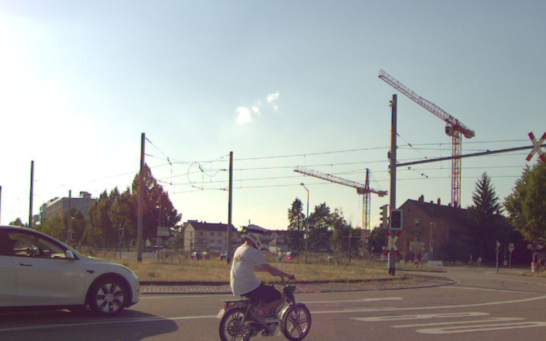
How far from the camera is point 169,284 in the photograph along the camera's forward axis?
16.2 metres

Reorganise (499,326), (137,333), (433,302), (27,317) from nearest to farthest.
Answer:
1. (137,333)
2. (27,317)
3. (499,326)
4. (433,302)

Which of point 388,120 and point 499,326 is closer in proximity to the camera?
point 499,326

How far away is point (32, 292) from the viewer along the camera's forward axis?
922 centimetres

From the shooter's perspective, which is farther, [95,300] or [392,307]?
[392,307]

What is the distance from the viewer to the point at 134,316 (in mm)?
9982

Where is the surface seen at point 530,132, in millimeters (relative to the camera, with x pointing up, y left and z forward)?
(1647, -12296, 27629)

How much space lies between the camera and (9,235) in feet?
30.4

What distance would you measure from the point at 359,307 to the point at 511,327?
3332 mm

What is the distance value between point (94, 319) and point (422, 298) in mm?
9362

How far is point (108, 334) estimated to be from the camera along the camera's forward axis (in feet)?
26.6

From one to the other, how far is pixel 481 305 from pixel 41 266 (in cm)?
1055

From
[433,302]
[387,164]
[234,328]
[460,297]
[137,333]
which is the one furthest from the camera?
[387,164]

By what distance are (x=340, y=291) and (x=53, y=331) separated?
10.5 m

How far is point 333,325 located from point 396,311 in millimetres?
3030

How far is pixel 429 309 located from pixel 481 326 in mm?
2697

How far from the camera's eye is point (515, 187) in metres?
53.9

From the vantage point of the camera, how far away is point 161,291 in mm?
14595

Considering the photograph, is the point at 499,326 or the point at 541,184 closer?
the point at 499,326

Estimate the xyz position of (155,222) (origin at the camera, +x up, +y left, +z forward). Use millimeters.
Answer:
(-6881, 16398, 76469)

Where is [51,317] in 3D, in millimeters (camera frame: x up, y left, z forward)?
(-2528, 4009, 9657)

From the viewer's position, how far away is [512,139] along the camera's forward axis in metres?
25.9

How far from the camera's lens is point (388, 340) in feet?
27.5
